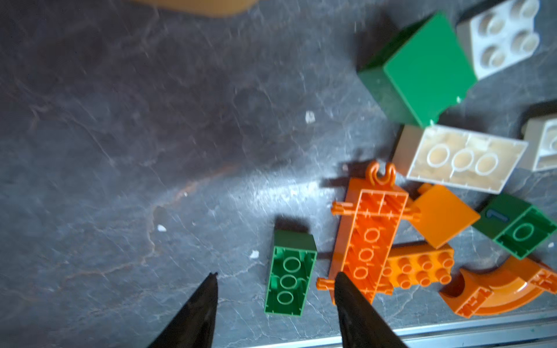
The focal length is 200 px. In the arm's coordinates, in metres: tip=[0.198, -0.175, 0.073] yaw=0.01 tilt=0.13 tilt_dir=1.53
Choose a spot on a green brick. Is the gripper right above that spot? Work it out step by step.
Green brick: pixel (294, 253)
Where the gripper would land: (275, 212)
Offset right in the image ≈ 0.015 m
Offset up in the image ≈ -0.023 m
Image right, in the arm's axes = (cos(yaw), sin(yaw)) = (cos(0.01), sin(0.01)) = (1.000, 0.010)
Image up, in the arm's axes = (-sin(yaw), cos(yaw)) = (-0.010, 1.000)
Move = offset right × image right + offset up × image up = 0.015 × (1.000, 0.010) + (-0.023) × (-0.010, 1.000) = (0.015, -0.023) m
New position = tip + move = (0.198, -0.175) + (0.015, -0.023) = (0.213, -0.198) m
Length of the move = √(0.015² + (-0.023)²) = 0.027 m
Lined up (within 0.02 m)? 0.027 ≥ 0.02, so no
